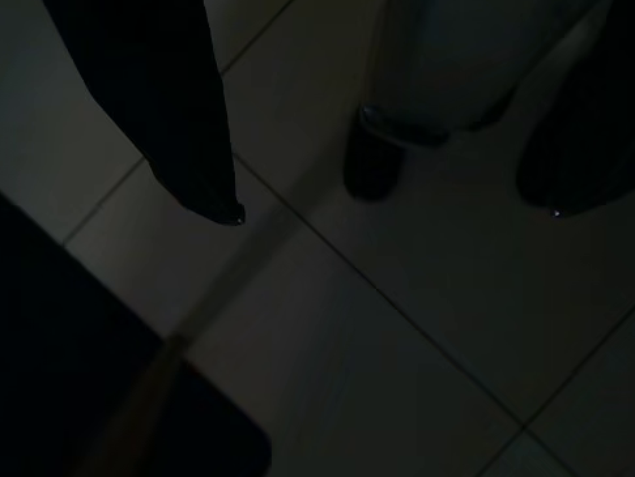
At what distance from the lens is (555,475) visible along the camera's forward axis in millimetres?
625

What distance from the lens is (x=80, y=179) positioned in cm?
68.7

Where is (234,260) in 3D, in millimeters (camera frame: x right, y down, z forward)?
(-104, 29, 662)

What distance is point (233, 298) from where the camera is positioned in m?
0.66

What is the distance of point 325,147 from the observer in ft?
2.16

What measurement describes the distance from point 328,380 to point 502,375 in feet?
0.73

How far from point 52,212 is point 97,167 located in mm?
82

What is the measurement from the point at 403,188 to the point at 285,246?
0.538ft

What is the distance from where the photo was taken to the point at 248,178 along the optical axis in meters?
0.66

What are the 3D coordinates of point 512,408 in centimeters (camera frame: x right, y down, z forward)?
(25.0, 21.8, 63.2)

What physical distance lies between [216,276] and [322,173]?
186mm

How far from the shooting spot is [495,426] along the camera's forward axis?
633mm

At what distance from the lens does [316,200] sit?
0.66m

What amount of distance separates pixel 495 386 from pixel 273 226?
34.8 centimetres

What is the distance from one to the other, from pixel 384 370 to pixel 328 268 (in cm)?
14.8

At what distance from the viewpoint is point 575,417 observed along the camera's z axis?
24.61 inches

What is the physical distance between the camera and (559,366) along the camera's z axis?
2.061 feet

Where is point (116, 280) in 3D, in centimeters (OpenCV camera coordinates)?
(-25.4, 5.4, 67.4)
